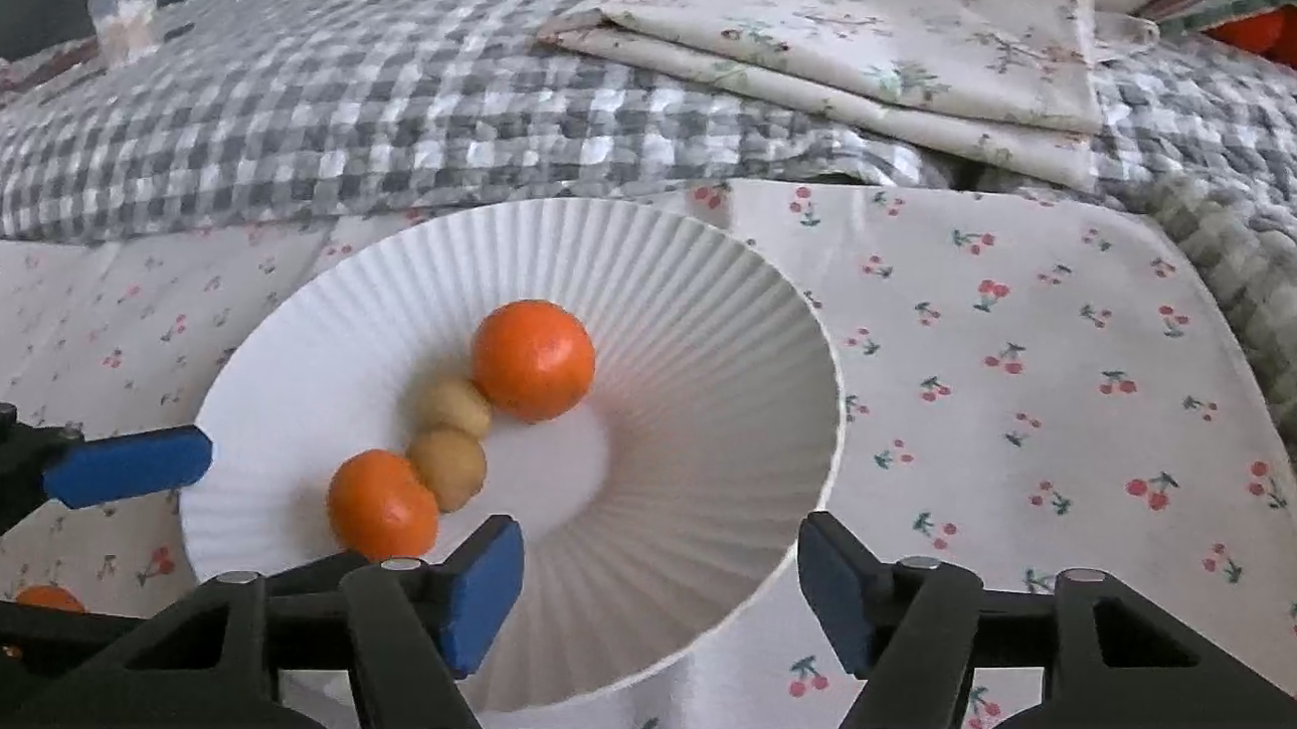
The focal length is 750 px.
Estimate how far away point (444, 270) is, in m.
0.294
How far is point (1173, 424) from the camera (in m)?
0.212
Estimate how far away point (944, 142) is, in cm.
33.8
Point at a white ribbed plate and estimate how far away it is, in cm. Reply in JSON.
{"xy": [658, 505], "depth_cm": 22.5}
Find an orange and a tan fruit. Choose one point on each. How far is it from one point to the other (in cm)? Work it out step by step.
Orange: at (529, 350), depth ≈ 23.9 cm
Tan fruit: at (450, 464), depth ≈ 22.4 cm
Difference across the image ≈ 4.2 cm
Depth difference = 23.9 − 22.4 = 1.5 cm
Distance = √(difference across the image² + depth difference²) = √(4.2² + 1.5²) = 4.5 cm
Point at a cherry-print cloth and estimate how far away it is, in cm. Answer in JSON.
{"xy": [1054, 400], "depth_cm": 23.8}
